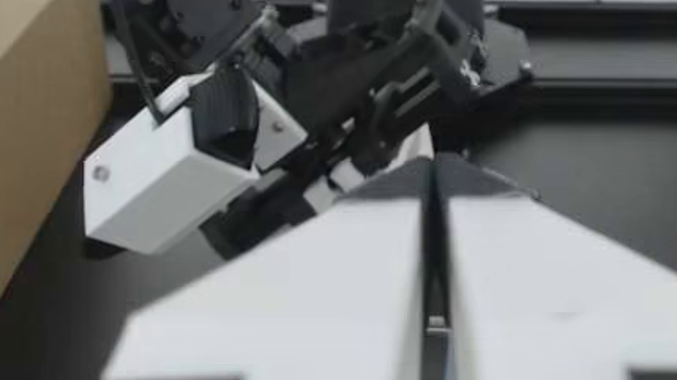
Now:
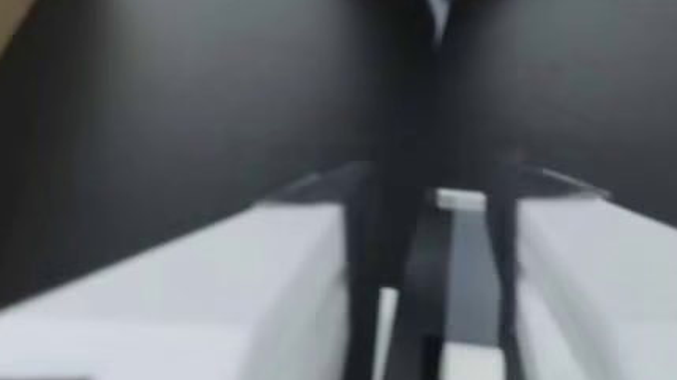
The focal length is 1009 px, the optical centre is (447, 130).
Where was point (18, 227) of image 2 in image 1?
out of view
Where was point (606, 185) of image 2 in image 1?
hidden
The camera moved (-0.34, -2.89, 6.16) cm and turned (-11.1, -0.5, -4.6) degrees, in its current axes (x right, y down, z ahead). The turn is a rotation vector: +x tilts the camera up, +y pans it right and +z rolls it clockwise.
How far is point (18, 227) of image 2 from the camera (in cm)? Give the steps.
Same point in image 1: out of view, so can't triangulate
Depth ≈ 44.9 cm
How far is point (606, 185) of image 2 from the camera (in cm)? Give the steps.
Same point in image 1: hidden, so can't triangulate
Depth ≈ 50.0 cm
